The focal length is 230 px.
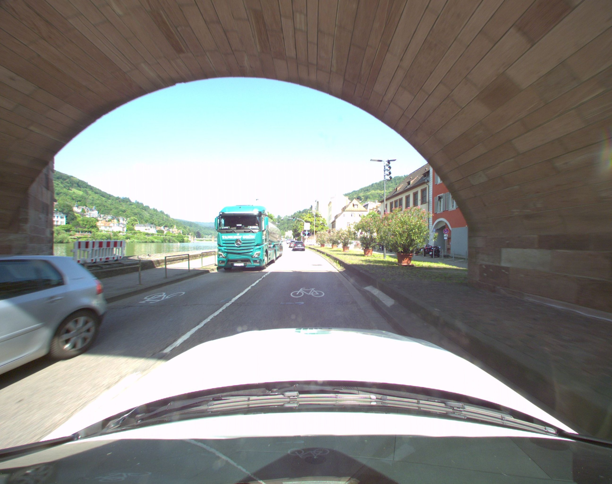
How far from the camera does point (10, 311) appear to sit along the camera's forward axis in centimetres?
249

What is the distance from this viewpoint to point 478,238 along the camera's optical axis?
17.7ft

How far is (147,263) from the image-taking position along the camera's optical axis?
39.0 feet

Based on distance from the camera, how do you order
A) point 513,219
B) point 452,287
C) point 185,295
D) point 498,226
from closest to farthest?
point 513,219 < point 498,226 < point 452,287 < point 185,295

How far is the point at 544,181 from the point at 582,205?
554mm

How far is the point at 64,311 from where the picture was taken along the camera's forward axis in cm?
305

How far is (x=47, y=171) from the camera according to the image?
231 inches

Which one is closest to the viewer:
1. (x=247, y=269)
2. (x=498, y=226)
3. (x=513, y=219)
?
(x=513, y=219)

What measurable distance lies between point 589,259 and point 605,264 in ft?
0.62

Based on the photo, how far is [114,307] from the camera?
3.83m

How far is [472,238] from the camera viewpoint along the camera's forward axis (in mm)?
5591

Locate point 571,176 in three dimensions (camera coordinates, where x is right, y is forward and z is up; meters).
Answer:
(3.62, 3.17, 0.88)

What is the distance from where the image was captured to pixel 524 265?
422 cm

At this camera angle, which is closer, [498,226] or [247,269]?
[498,226]

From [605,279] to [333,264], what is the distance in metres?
12.2

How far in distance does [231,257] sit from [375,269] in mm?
7487

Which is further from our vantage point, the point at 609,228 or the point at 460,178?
the point at 460,178

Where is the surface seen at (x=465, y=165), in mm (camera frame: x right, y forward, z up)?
(3217, 4743, 1530)

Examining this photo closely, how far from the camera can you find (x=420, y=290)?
16.6ft

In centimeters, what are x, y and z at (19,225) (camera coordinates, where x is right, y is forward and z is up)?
(-768, 605, 39)

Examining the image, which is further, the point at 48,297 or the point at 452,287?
the point at 452,287

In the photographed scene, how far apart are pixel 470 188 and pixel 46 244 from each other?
1287 centimetres

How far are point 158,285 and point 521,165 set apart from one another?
10.4 meters
